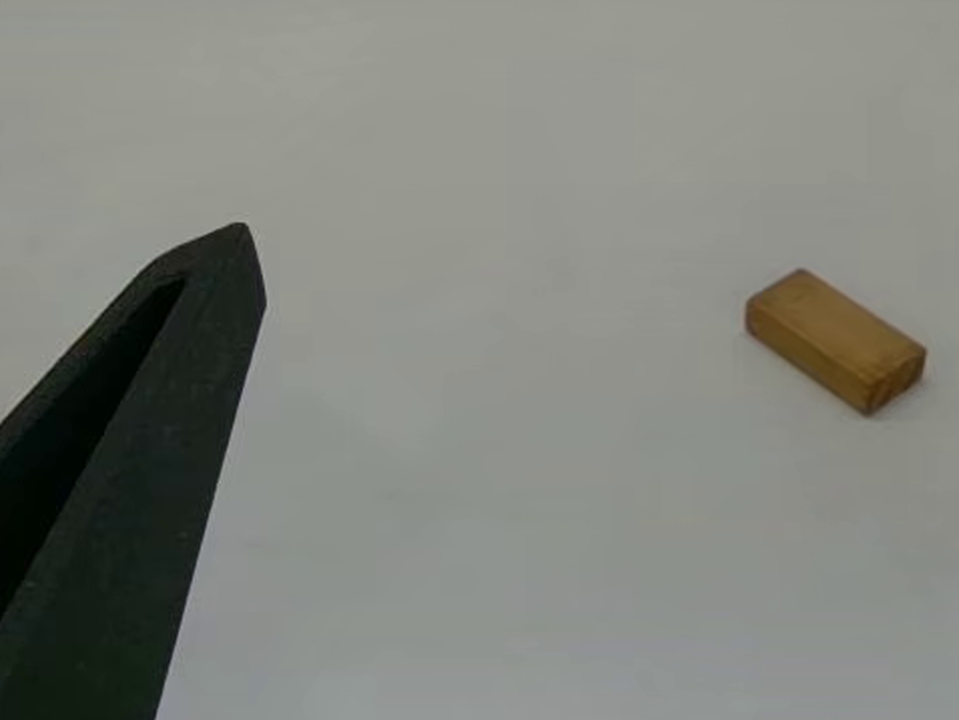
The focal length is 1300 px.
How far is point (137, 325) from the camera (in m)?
0.10
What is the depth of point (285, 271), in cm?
48.8
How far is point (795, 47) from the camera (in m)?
0.62
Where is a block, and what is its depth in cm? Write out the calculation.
Pixel: (807, 319)
Edge pixels: (761, 292), (906, 388)
Apparent size = √((906 - 761)² + (388 - 292)²) = 174 px
Physical size ≈ 6.2 cm
Depth = focal length × physical size / apparent size = 1300 × 6.2 / 174 = 46.3 cm
